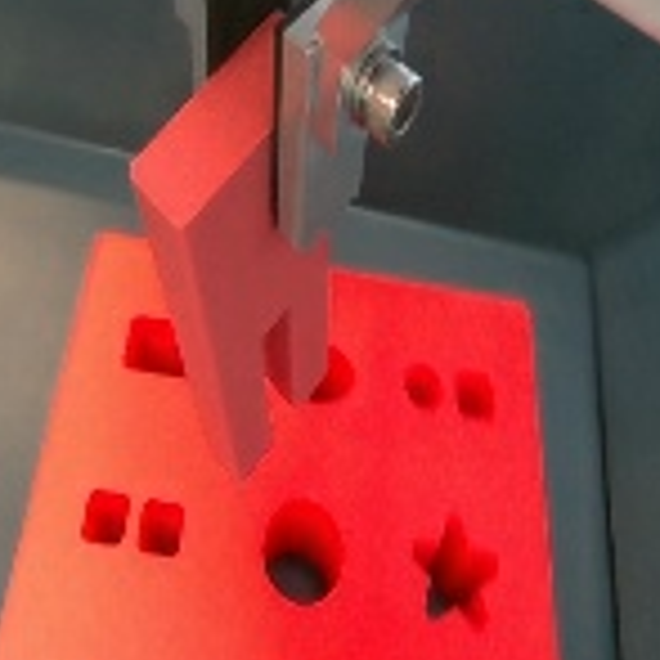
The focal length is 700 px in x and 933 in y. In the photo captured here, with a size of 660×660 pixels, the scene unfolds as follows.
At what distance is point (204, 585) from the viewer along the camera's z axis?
29.6 centimetres

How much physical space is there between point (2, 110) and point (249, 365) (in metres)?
0.351

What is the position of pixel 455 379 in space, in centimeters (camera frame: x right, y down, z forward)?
(6.1, 1.8, 35.7)

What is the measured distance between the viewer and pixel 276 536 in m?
0.329

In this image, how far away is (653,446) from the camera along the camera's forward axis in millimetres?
386

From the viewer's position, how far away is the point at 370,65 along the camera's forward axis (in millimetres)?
122

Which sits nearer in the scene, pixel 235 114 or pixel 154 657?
pixel 235 114

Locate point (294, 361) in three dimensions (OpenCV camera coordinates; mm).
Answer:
(-11, 7, 206)

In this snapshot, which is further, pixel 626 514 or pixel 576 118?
pixel 576 118

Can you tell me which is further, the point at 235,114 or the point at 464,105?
the point at 464,105

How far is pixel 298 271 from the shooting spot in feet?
0.593

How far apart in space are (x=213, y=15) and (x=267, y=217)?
0.035 m

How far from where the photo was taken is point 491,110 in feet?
1.368

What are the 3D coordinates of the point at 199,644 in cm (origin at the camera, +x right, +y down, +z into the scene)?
(-5.4, 9.7, 28.6)

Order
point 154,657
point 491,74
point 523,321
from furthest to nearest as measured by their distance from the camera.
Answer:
point 491,74 → point 523,321 → point 154,657

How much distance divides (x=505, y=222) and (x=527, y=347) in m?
0.103

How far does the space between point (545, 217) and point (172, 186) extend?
355 mm

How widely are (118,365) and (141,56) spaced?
0.546 feet

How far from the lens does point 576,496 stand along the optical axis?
395 mm

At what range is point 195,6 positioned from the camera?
13.6cm

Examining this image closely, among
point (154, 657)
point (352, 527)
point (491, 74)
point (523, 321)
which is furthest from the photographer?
point (491, 74)

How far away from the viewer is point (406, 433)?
0.340 m

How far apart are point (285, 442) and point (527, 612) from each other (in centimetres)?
11.7
